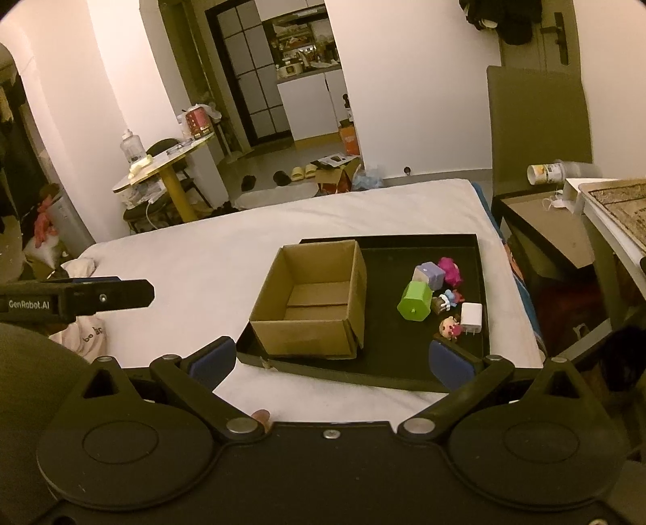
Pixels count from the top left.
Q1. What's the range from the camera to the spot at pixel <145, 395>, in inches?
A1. 2.8

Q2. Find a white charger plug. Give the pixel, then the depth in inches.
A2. <471, 317>, 17.7 inches

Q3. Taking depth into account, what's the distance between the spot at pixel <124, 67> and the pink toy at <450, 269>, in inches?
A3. 92.5

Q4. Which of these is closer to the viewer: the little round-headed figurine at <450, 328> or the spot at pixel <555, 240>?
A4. little round-headed figurine at <450, 328>

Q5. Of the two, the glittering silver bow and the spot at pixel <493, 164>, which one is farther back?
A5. No glittering silver bow in this image

